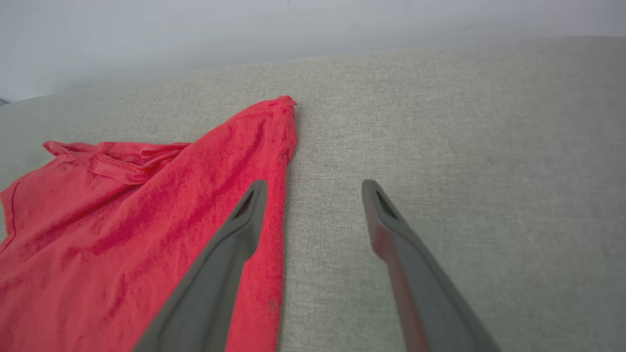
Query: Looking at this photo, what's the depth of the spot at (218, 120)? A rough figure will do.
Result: 9 inches.
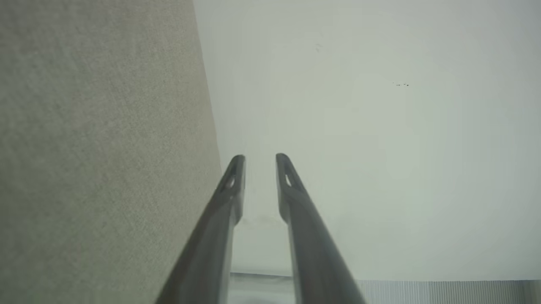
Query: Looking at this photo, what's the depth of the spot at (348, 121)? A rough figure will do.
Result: 26 inches.
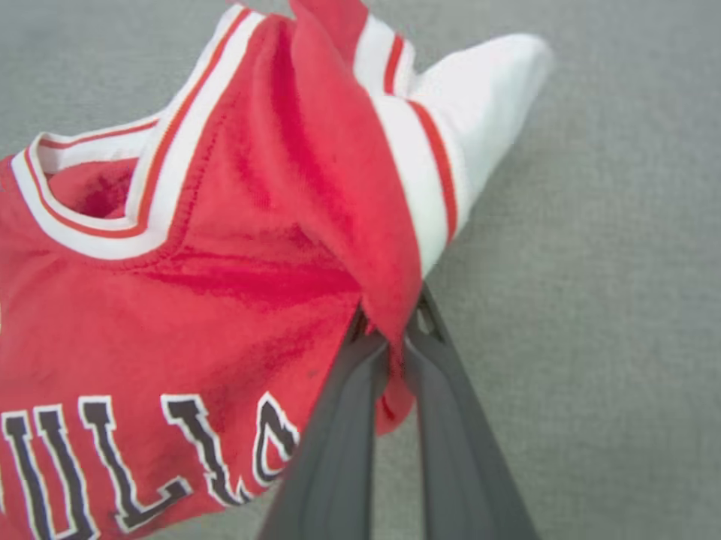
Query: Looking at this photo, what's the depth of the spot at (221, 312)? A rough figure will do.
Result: 6 inches.
